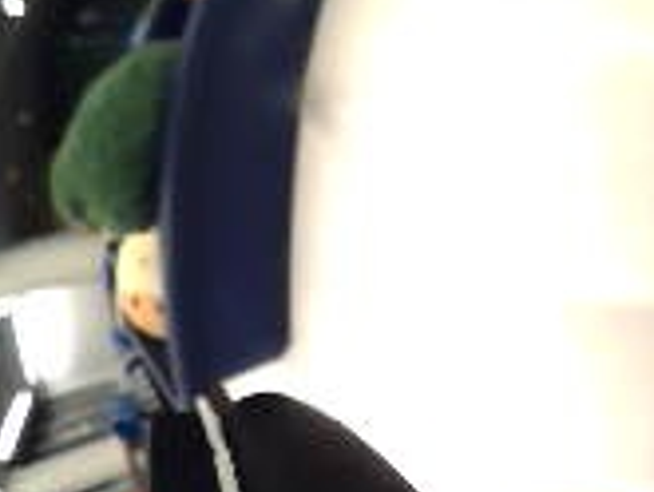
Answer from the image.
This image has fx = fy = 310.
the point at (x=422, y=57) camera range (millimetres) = 155
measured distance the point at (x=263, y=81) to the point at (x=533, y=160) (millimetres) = 170
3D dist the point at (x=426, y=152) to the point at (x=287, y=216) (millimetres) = 111
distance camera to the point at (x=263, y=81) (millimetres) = 197
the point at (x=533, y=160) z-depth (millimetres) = 119
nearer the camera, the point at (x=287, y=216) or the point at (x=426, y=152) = point at (x=426, y=152)
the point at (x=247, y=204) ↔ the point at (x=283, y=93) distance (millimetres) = 82
